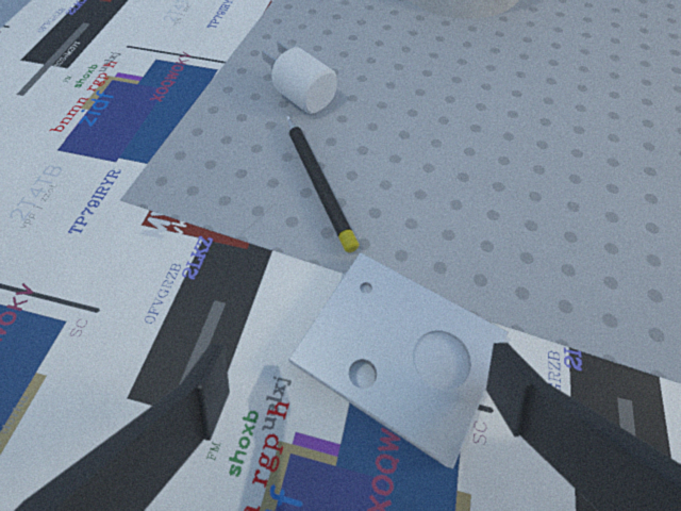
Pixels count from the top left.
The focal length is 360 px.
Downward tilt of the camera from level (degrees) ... 63
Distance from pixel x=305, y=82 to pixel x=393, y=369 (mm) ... 165
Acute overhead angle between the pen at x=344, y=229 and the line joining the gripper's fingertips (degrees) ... 68
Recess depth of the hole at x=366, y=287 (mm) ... 4
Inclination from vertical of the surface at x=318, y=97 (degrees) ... 0
